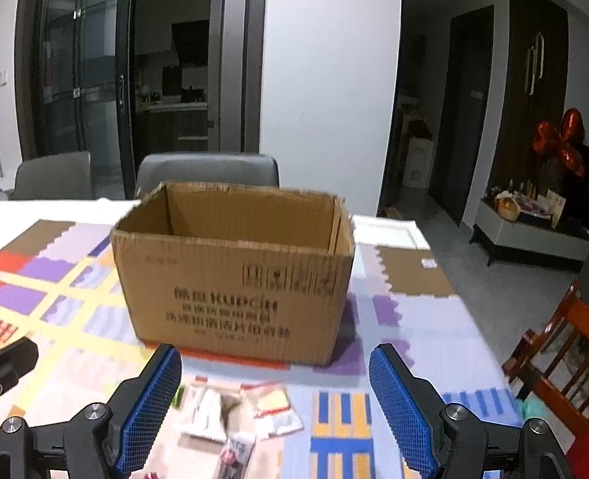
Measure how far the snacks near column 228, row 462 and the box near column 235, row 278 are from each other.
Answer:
Approx. 0.16 m.
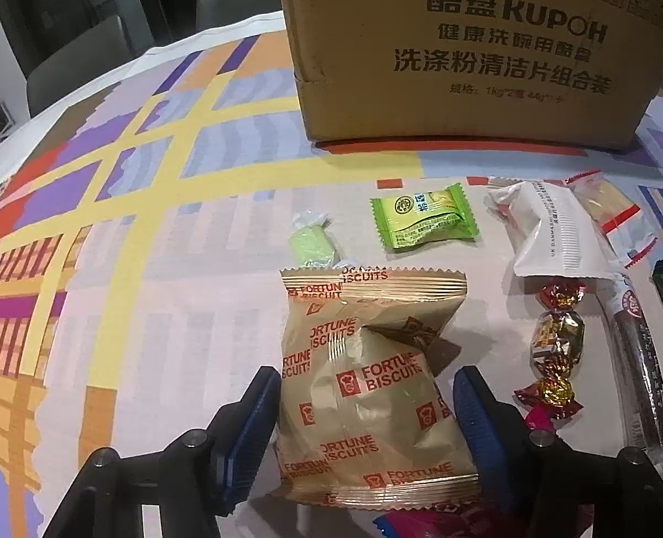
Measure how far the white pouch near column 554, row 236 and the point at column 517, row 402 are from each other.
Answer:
Approx. 0.07 m.
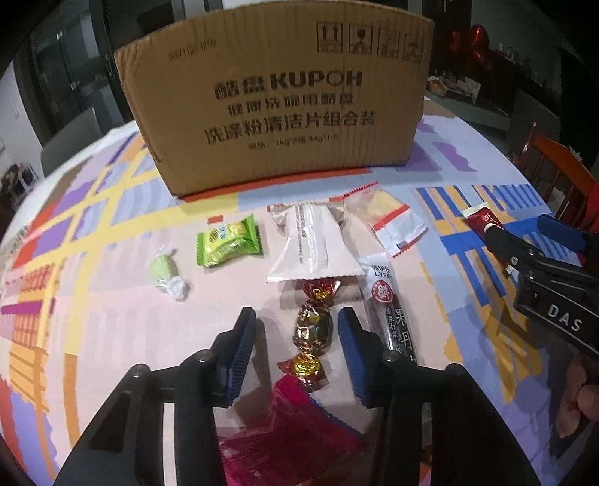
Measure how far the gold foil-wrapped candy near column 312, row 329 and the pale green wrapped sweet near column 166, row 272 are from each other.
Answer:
Approx. 0.11 m.
